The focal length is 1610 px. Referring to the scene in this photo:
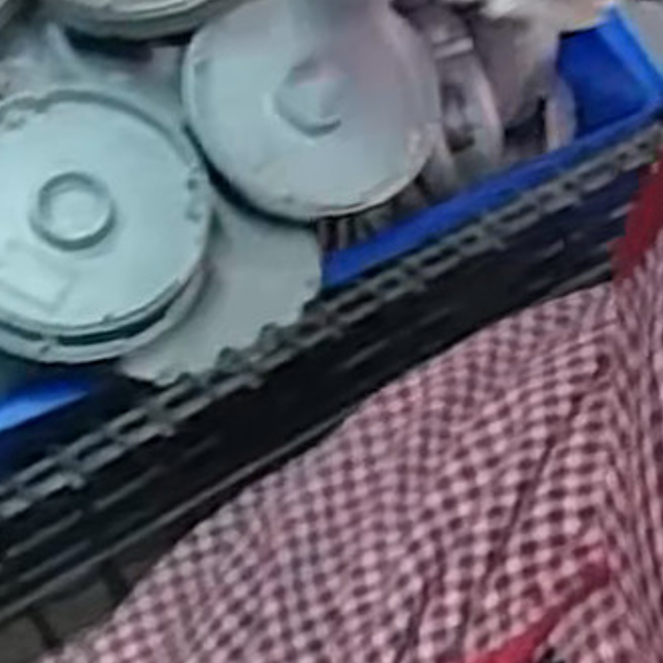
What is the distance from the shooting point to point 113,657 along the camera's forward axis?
0.528 m

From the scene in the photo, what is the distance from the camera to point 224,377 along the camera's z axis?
818 mm

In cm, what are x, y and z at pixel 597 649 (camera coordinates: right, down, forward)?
(6.8, 8.2, 41.2)

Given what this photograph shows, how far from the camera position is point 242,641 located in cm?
50.5

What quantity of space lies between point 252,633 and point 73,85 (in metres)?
0.444

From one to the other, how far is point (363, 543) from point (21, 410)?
412mm

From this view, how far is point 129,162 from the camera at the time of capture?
2.839 ft

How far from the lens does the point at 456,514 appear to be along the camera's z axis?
0.481 meters

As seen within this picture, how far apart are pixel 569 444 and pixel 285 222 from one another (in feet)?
1.417

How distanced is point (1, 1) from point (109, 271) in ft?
0.554

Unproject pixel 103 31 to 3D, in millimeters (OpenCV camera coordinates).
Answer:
(-125, -164, 879)

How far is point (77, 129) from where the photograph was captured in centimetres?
86.2

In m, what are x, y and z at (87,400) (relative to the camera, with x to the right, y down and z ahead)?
(-0.132, 0.037, 0.870)

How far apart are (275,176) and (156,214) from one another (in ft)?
0.234

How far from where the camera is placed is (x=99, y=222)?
0.848 metres

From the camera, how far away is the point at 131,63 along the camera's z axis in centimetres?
91.2

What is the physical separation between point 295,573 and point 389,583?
0.129 feet

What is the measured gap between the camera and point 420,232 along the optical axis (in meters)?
0.902
